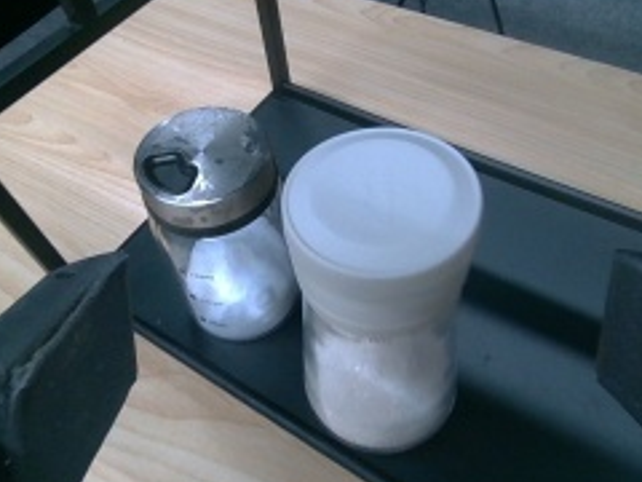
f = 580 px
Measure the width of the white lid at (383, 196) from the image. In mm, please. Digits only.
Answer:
51
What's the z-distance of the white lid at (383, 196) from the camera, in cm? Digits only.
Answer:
16.0
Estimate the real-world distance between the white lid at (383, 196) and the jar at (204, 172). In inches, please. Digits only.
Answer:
3.3
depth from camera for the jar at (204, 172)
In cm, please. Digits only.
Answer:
21.7
